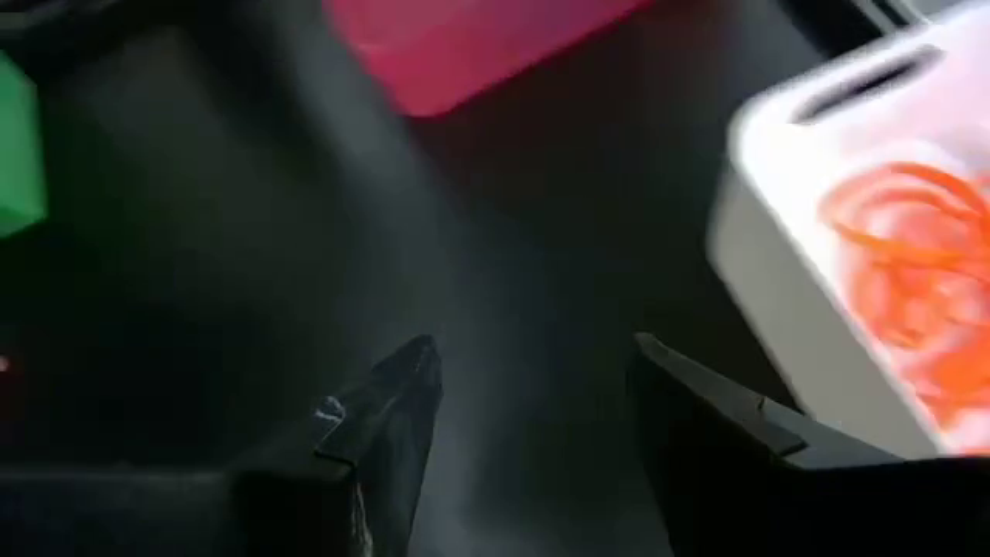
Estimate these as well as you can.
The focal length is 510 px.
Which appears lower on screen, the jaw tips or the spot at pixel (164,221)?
the jaw tips
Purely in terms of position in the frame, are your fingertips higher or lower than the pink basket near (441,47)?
lower
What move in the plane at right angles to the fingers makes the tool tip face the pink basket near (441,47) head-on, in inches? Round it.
left by 1 / up by 3
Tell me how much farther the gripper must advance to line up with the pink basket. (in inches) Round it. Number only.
7
